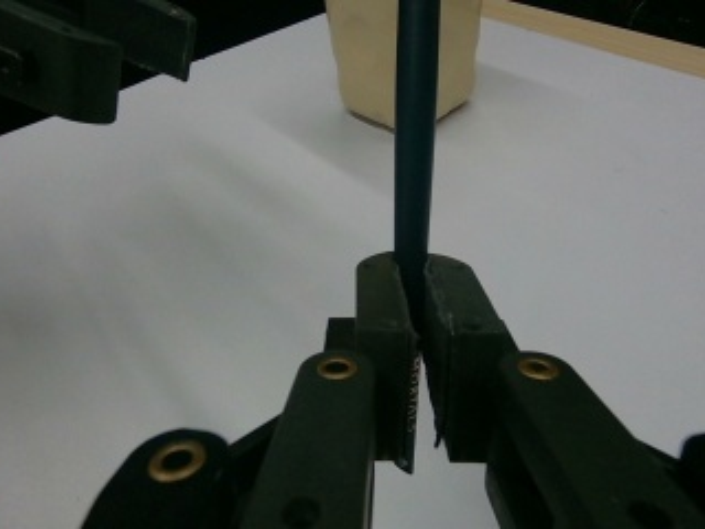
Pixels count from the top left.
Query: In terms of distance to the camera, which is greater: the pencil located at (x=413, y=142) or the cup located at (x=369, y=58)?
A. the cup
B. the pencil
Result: A
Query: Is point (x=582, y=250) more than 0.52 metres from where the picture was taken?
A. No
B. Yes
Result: A
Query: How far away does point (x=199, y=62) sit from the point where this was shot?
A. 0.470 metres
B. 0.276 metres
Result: A
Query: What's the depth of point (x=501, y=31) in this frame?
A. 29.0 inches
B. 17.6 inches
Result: B
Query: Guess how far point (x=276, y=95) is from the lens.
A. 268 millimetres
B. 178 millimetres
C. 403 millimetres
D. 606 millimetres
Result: C
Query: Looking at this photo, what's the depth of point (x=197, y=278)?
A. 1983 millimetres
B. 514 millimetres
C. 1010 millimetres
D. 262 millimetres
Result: D
